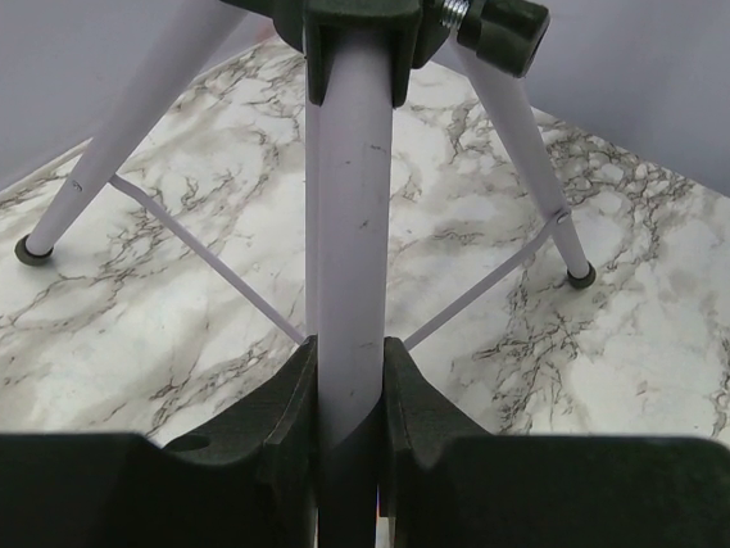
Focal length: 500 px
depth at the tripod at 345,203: 89 millimeters
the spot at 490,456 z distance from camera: 33 millimeters
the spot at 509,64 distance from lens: 96 millimeters
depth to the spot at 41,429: 275 millimeters
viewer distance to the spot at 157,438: 278 millimeters
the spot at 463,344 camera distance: 334 millimeters
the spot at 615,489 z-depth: 31 millimeters
